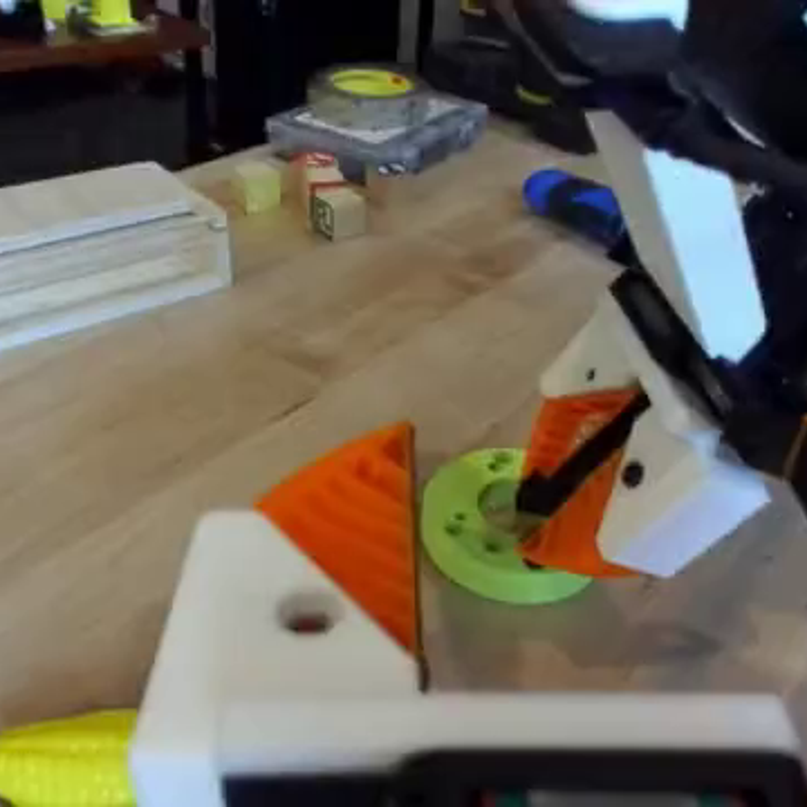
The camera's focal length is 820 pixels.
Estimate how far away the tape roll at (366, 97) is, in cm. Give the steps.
True size ~ 10.6 cm
Edges: (310, 97), (424, 97)
Size in pixels = 424 - 310 = 114 px
Depth = focal length * true size / size in pixels = 820 * 10.6 / 114 = 76.2 cm
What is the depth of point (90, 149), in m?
2.92
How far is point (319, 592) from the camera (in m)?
0.11
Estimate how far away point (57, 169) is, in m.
2.75
